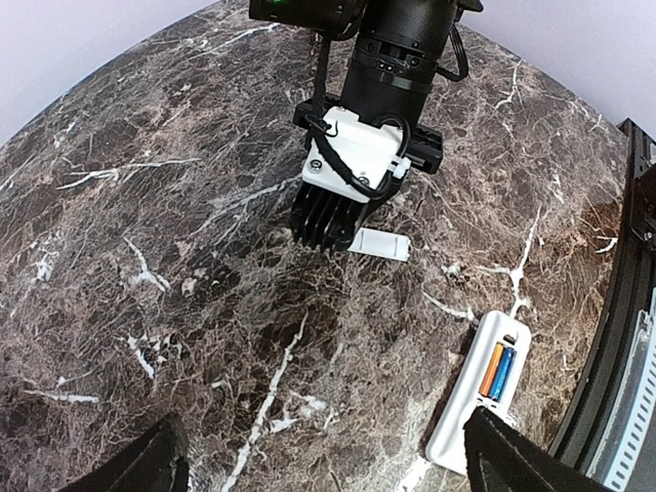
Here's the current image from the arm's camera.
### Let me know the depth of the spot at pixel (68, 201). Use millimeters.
300 mm

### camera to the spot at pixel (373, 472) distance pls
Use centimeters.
21.7 cm

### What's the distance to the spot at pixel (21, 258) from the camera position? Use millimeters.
268 mm

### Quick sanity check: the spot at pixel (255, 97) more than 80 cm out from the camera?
nope

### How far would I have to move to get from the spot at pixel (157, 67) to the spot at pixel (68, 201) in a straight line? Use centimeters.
22.3 cm

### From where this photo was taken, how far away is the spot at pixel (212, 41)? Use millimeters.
428 mm

